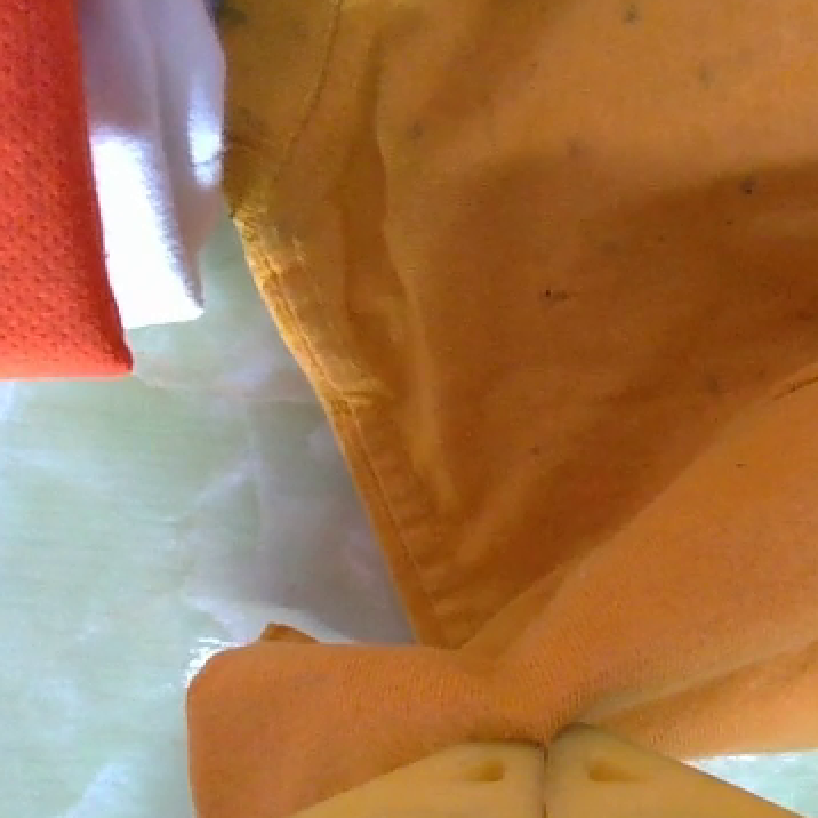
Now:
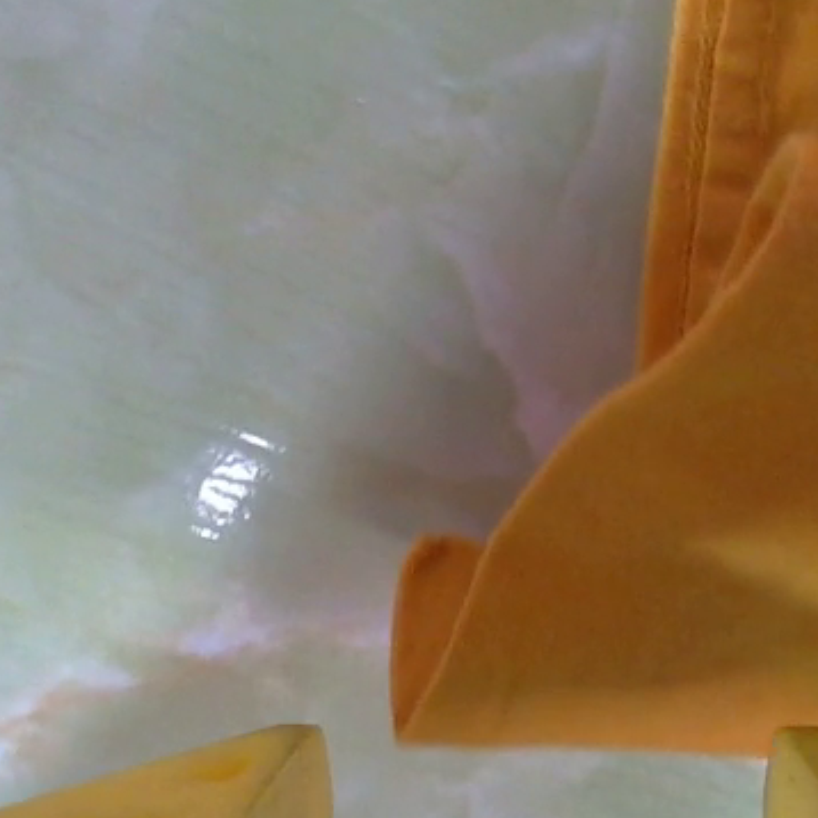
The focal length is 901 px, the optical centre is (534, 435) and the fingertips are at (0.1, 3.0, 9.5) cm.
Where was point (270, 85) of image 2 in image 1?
[65, 555]
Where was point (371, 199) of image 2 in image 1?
[146, 596]
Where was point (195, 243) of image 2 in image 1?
[51, 655]
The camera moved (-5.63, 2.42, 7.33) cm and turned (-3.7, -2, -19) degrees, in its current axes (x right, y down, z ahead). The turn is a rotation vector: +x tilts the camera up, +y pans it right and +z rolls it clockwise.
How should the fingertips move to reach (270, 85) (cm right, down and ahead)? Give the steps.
Same point in image 1: (65, 555)
Lens distortion: small
Corrected for the turn = (65, 555) rotated by (3.7, 2, 19) degrees = (100, 345)
Disparity in y = 345 - 85 = 260 px
Pixels from centre = 345 - 435 = -90 px
Depth = (focal length * move down - pixels from centre * move ahead) / disparity = (901 * 2.42 - (-90) * 7.33) / 260 = (2180.42 - (-659.7)) / 260 = 2840.12 / 260 = 10.9 cm
Right of the camera = (x - centre x) * depth / focal length = (270 - 534) * 10.9 / 901 = -3.2 cm
Down from the camera = (y - centre y) * depth / focal length = (85 - 435) * 10.9 / 901 = -4.2 cm
Offset = (right, down, depth) - fingertips = (-3.2, -4.2, 10.9) - (0.1, 3.0, 9.5) = (-3.3, -7.2, 1.4) cm
Between the fingers? no
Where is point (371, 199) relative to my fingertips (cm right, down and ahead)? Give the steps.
Same point in image 1: (146, 596)
Lens distortion: small
Corrected for the turn = (146, 596) rotated by (3.7, 2, 19) degrees = (163, 409)
Disparity in y = 409 - 199 = 210 px
Pixels from centre = 409 - 435 = -26 px
Depth = (focal length * move down - pixels from centre * move ahead) / disparity = (901 * 2.42 - (-26) * 7.33) / 210 = (2180.42 - (-190.58)) / 210 = 2371 / 210 = 11.3 cm
Right of the camera = (x - centre x) * depth / focal length = (371 - 534) * 11.3 / 901 = -2.0 cm
Down from the camera = (y - centre y) * depth / focal length = (199 - 435) * 11.3 / 901 = -3.0 cm
Offset = (right, down, depth) - fingertips = (-2.0, -3.0, 11.3) - (0.1, 3.0, 9.5) = (-2.1, -6.0, 1.8) cm
Between the fingers? no
